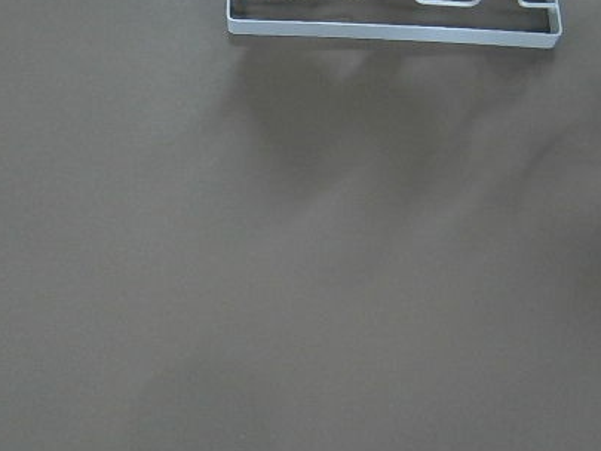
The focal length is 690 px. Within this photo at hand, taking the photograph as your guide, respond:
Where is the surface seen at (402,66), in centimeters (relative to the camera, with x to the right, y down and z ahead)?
(6.9, -10.8, 46.6)

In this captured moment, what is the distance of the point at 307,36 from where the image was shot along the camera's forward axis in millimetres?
471

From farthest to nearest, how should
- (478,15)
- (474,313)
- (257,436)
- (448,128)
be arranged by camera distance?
(478,15)
(448,128)
(474,313)
(257,436)

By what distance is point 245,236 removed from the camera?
0.412 meters

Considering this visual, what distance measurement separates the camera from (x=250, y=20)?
1.503 ft

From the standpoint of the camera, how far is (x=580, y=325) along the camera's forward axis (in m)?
0.403

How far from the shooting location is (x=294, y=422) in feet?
1.221

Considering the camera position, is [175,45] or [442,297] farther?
[175,45]

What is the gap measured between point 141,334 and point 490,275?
0.206 m

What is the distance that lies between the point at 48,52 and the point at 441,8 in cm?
26.9

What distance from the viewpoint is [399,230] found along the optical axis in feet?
1.376

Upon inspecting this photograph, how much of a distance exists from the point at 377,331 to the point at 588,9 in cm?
28.8

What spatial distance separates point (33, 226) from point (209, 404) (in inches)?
5.86

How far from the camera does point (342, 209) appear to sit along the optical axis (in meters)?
0.423

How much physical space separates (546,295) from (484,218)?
2.30 inches

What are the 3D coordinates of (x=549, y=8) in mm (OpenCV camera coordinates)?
(174, -152, 483)

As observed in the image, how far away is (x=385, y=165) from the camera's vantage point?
436 millimetres

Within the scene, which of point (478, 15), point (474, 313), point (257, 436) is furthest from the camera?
point (478, 15)

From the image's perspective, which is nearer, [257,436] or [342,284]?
[257,436]

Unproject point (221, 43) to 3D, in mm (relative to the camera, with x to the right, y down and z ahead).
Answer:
(-53, -123, 464)

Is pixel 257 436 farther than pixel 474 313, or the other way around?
pixel 474 313

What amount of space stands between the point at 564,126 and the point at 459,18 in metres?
0.104

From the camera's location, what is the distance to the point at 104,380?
14.75 inches
